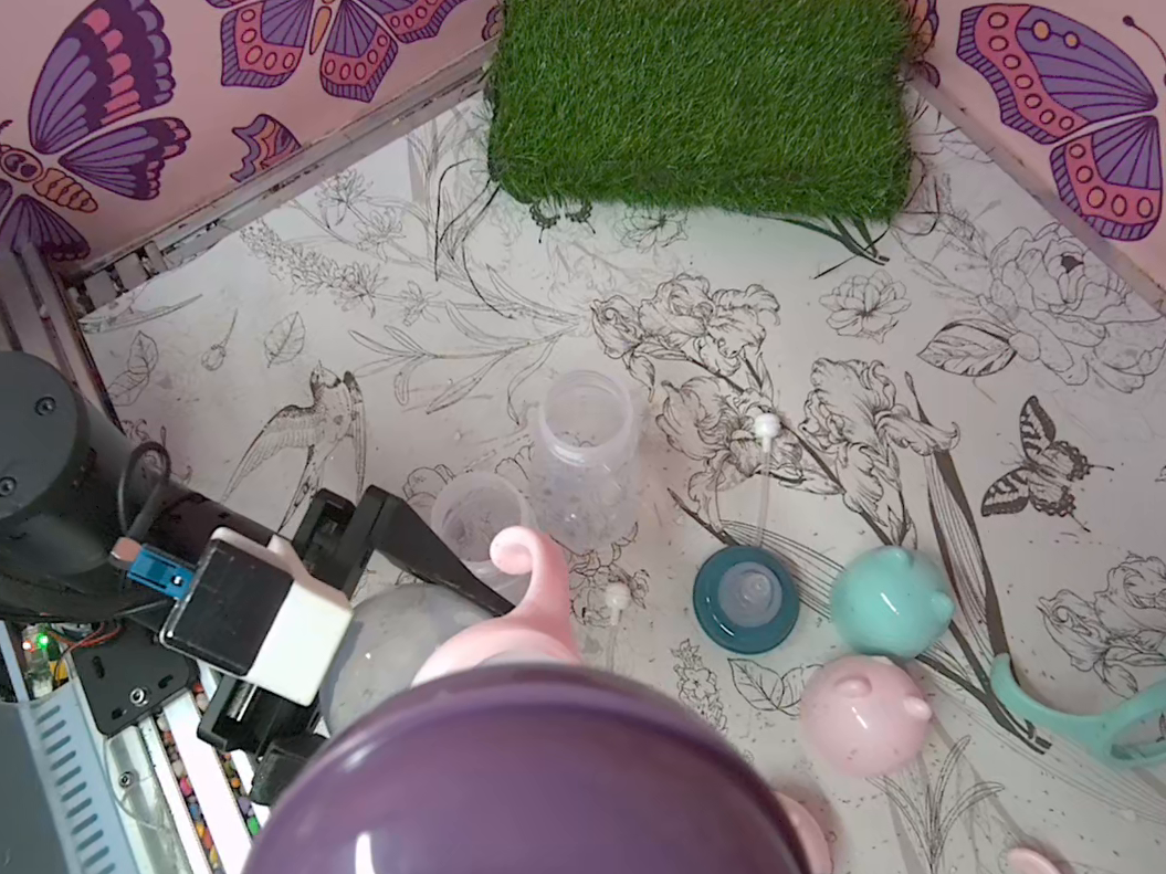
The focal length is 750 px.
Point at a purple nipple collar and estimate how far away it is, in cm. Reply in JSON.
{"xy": [516, 808], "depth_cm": 7.0}
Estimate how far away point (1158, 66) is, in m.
0.509
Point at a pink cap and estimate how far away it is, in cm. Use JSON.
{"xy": [858, 711], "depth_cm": 43.3}
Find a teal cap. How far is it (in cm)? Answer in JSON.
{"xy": [890, 602], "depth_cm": 45.6}
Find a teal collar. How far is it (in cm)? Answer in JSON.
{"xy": [746, 596], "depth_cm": 47.8}
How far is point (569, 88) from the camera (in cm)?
62.3
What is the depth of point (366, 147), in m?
0.693
